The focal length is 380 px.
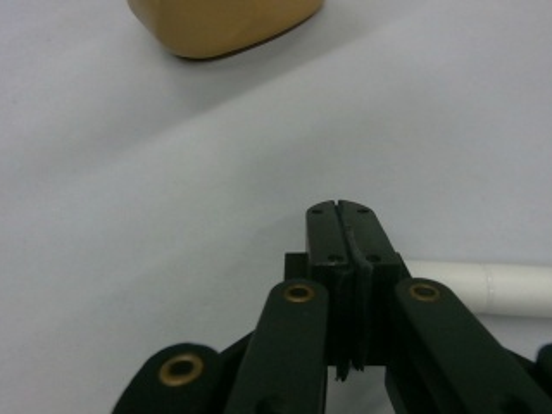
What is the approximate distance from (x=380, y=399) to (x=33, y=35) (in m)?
0.222

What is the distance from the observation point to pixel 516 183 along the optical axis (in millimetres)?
113

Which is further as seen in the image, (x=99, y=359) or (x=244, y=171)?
(x=244, y=171)

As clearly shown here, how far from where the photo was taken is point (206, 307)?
113 millimetres

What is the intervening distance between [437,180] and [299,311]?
0.254 ft

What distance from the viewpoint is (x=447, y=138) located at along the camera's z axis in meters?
0.125

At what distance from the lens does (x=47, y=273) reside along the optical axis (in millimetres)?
128

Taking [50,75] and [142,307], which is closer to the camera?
[142,307]

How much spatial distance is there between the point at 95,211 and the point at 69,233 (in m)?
0.011

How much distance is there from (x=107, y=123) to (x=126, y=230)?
0.052 metres

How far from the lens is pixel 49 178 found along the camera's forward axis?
0.484 ft

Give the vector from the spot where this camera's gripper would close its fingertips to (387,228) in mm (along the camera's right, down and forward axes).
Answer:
(16, -1, 2)

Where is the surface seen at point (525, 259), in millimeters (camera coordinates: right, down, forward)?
(72, 15, 102)

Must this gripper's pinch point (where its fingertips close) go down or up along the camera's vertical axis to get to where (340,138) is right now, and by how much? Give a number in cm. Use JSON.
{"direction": "up", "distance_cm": 3.2}

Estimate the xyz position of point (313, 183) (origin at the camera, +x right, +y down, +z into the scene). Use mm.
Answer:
(13, -8, 126)

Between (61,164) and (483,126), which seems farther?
(61,164)

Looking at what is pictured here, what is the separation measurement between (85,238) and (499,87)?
0.157m

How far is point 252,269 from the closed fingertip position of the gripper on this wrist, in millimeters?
29

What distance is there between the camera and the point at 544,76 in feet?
0.427

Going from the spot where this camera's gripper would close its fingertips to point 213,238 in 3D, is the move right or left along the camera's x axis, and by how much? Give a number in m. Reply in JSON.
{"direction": "left", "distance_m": 0.039}

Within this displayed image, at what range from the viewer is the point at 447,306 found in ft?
0.208

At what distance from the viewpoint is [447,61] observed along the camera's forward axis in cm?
14.1

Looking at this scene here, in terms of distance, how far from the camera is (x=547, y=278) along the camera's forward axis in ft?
0.296

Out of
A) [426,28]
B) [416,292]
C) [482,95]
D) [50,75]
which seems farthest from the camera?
[50,75]

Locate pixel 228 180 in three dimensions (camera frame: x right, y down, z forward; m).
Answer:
(-0.016, -0.009, 0.133)

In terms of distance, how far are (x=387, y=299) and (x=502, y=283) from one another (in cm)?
4.2

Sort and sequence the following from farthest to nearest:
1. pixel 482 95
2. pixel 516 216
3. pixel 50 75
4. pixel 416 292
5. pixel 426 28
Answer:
pixel 50 75 → pixel 426 28 → pixel 482 95 → pixel 516 216 → pixel 416 292
